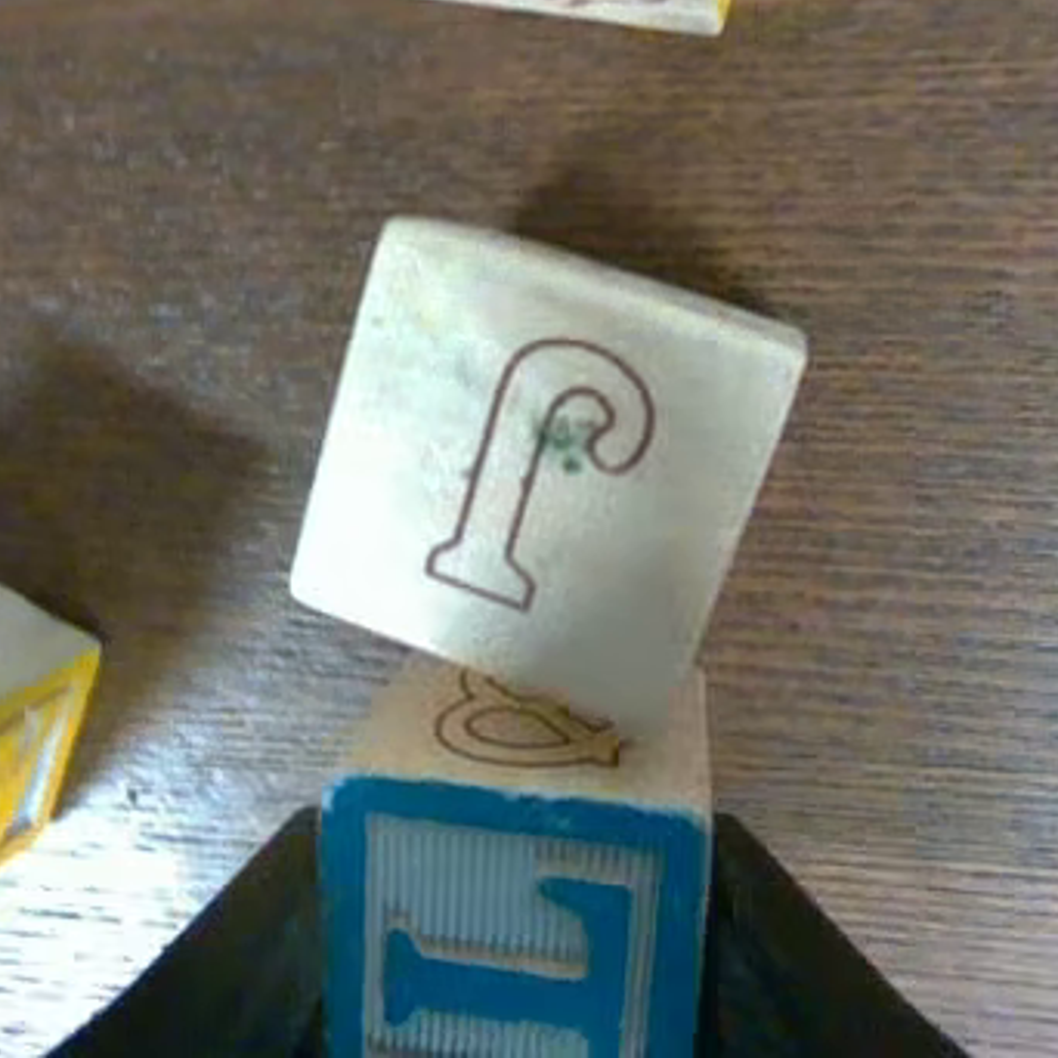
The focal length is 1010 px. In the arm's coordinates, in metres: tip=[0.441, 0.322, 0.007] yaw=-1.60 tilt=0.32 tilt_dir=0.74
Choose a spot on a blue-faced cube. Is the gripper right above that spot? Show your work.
Blue-faced cube: at (515, 827)
Going straight down, the gripper lands at: (508, 865)
Offset right in the picture ≈ 0.006 m
Offset up in the picture ≈ 0.017 m
Picture right, in the arm's axes = (cos(yaw), sin(yaw)) = (cos(-1.60), sin(-1.60)) = (-0.029, -1.000)
Picture up, in the arm's axes = (-sin(yaw), cos(yaw)) = (1.000, -0.029)
Move = offset right * picture right + offset up * picture up = 0.006 * (-0.029, -1.000) + 0.017 * (1.000, -0.029) = (0.017, -0.006) m
Target = tip + move = (0.441, 0.322) + (0.017, -0.006) = (0.458, 0.316) m
Distance to move = sqrt(0.017^2 + (-0.006)^2) = 0.018 m
Lined up (within 0.02 m)? 0.018 < 0.02, so yes
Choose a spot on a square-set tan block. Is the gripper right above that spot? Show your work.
Square-set tan block: at (564, 394)
Going straight down, the gripper lands at: (508, 865)
Offset right in the picture ≈ 0.008 m
Offset up in the picture ≈ 0.046 m
Picture right, in the arm's axes = (cos(yaw), sin(yaw)) = (cos(-1.60), sin(-1.60)) = (-0.029, -1.000)
Picture up, in the arm's axes = (-sin(yaw), cos(yaw)) = (1.000, -0.029)
Move = offset right * picture right + offset up * picture up = 0.008 * (-0.029, -1.000) + 0.046 * (1.000, -0.029) = (0.046, -0.009) m
Target = tip + move = (0.441, 0.322) + (0.046, -0.009) = (0.487, 0.313) m
Distance to move = sqrt(0.046^2 + (-0.009)^2) = 0.047 m
Lined up (within 0.02 m)? 0.047 >= 0.02, so no
